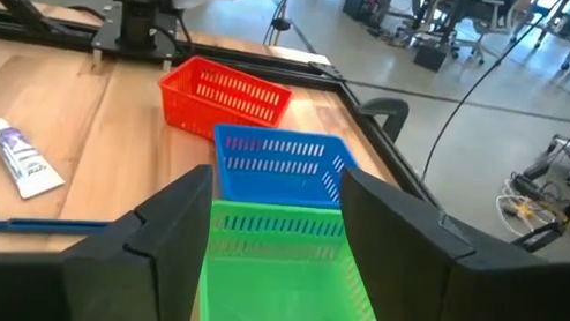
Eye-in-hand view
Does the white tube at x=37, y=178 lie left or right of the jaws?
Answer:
left
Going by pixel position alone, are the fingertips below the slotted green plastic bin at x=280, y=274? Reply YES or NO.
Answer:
NO
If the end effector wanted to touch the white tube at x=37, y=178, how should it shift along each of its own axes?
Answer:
left: 0.205 m, down: 0.118 m, forward: 0.203 m
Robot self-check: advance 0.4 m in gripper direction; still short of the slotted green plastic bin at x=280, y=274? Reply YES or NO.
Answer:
NO
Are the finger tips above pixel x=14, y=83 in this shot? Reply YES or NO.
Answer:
NO
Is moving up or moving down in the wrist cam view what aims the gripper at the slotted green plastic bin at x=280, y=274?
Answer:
down
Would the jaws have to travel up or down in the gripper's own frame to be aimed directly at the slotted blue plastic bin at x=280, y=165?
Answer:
down
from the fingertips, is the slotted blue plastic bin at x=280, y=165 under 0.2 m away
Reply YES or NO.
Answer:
NO
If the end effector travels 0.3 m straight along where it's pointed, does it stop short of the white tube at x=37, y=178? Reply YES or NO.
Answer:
NO
